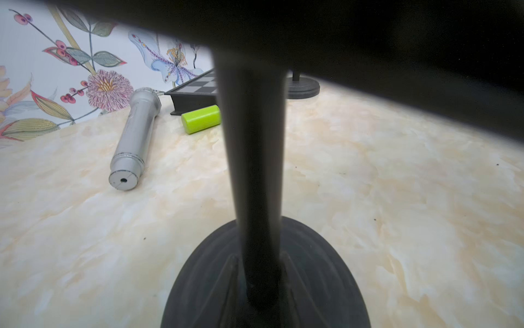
The in-plane displacement between the gripper axis and the green cylinder at (204, 117) amounts to 0.09 meters to the left and 0.01 meters up.
The forward distance from the fingertips along the tool axis to the silver microphone at (128, 162) is 0.11 meters.
To bring the tool in line with the silver microphone at (128, 162), nudge it left.
Looking down the gripper's axis, the fingertips are behind the green cylinder at (204, 117) by 0.23 meters.
